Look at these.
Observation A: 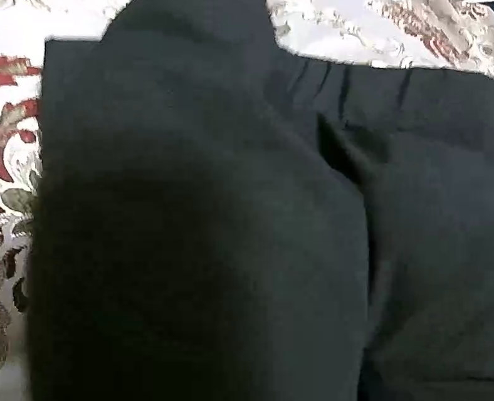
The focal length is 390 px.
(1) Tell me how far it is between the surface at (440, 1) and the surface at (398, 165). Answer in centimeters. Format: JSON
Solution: {"value_cm": 120.6}
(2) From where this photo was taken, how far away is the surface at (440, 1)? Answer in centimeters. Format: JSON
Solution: {"value_cm": 99.8}
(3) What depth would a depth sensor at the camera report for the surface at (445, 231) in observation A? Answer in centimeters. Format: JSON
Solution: {"value_cm": 12.4}
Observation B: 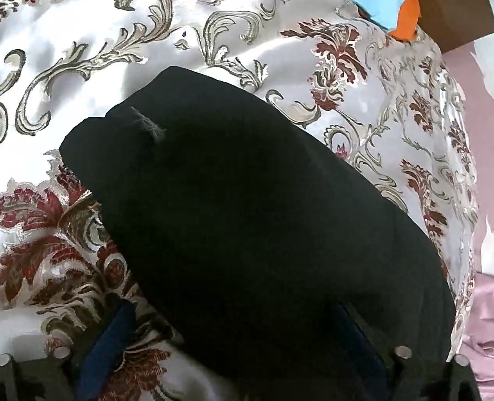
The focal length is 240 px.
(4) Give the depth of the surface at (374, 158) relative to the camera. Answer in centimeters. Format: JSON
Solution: {"value_cm": 24.6}
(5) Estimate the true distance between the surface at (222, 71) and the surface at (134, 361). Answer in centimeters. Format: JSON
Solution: {"value_cm": 18.9}
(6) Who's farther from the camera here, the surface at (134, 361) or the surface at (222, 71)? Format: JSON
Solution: {"value": "surface at (222, 71)"}
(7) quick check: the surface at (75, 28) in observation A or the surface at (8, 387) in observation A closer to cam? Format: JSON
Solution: {"value": "surface at (8, 387) in observation A"}
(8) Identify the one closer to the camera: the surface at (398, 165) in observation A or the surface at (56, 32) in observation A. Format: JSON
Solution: {"value": "surface at (398, 165) in observation A"}
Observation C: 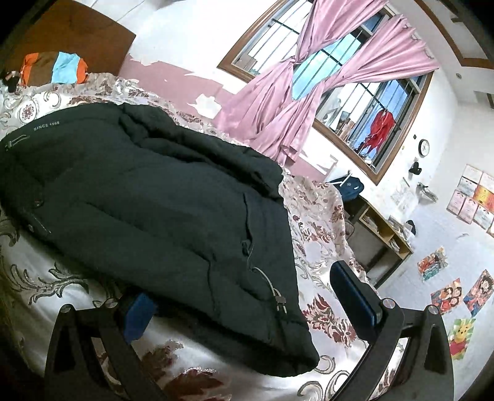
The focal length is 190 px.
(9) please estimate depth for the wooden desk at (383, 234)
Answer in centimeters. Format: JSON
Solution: {"value_cm": 135.8}
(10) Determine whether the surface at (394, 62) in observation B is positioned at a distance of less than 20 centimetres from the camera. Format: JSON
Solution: {"value": false}
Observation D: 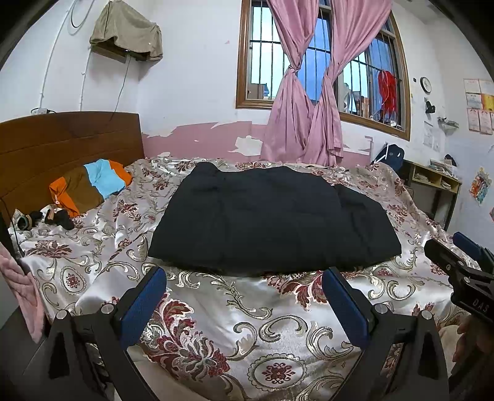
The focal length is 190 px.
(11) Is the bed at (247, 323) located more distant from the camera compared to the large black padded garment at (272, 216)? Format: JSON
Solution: {"value": false}
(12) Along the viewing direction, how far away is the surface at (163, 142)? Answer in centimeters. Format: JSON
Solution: {"value_cm": 151.6}
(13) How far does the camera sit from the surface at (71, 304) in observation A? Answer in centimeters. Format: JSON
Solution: {"value_cm": 8.4}
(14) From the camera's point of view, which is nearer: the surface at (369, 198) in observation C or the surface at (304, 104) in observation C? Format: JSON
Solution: {"value": "surface at (304, 104) in observation C"}
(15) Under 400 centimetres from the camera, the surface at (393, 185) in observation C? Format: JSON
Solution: {"value": true}
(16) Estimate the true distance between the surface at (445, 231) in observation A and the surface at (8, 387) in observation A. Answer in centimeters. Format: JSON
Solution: {"value_cm": 14.7}
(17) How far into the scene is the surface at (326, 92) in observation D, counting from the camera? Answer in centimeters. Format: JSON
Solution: {"value_cm": 125.1}
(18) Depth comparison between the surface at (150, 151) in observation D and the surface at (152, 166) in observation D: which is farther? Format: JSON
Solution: {"value": "surface at (150, 151) in observation D"}
